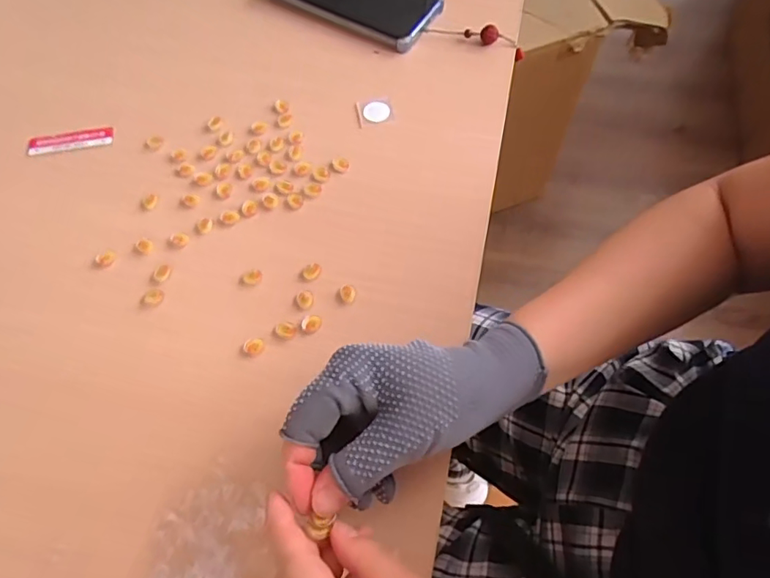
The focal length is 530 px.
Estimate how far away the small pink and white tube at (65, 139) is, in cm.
45.3
